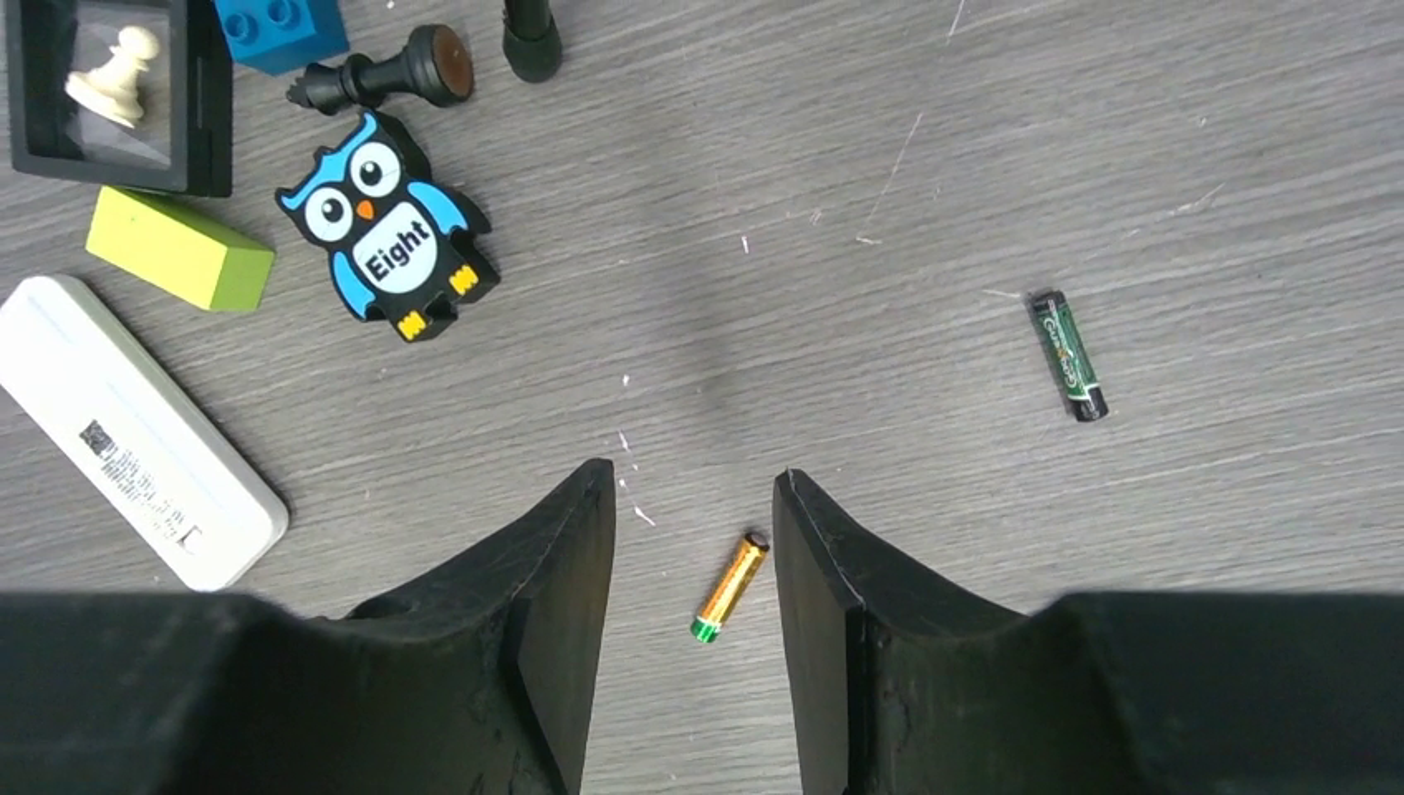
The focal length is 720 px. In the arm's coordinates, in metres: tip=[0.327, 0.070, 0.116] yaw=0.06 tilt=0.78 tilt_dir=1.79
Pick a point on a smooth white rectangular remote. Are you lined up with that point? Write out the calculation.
Smooth white rectangular remote: at (85, 380)
Where the gripper would land if it went straight down: (743, 413)
Error right in the image: about -0.242 m
Error up in the image: about 0.010 m
Image right, in the arm's axes = (cos(yaw), sin(yaw)) = (cos(0.06), sin(0.06)) = (0.998, 0.060)
Image up, in the arm's axes = (-sin(yaw), cos(yaw)) = (-0.060, 0.998)
Move = error right * image right + error up * image up = -0.242 * (0.998, 0.060) + 0.010 * (-0.060, 0.998) = (-0.242, -0.005) m
Target = tip + move = (0.327, 0.070) + (-0.242, -0.005) = (0.085, 0.065) m
Distance to move = sqrt((-0.242)^2 + (-0.005)^2) = 0.242 m
Lined up (within 0.02 m)? 0.242 >= 0.02, so no
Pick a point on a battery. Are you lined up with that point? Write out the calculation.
Battery: at (1050, 307)
Where the gripper would land if it went straight down: (743, 413)
Error right in the image: about 0.098 m
Error up in the image: about 0.038 m
Image right, in the arm's axes = (cos(yaw), sin(yaw)) = (cos(0.06), sin(0.06)) = (0.998, 0.060)
Image up, in the arm's axes = (-sin(yaw), cos(yaw)) = (-0.060, 0.998)
Move = error right * image right + error up * image up = 0.098 * (0.998, 0.060) + 0.038 * (-0.060, 0.998) = (0.096, 0.044) m
Target = tip + move = (0.327, 0.070) + (0.096, 0.044) = (0.423, 0.114) m
Distance to move = sqrt(0.096^2 + 0.044^2) = 0.106 m
Lined up (within 0.02 m)? 0.106 >= 0.02, so no
